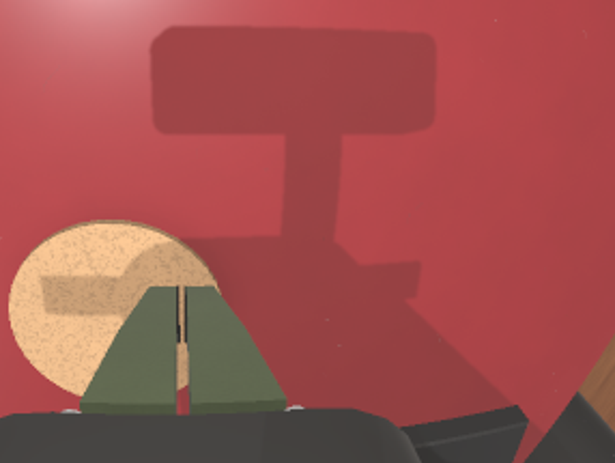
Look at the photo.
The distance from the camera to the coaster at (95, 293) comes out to 213 mm.
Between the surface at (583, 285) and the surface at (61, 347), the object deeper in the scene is the surface at (583, 285).
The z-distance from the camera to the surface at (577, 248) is 268 mm.
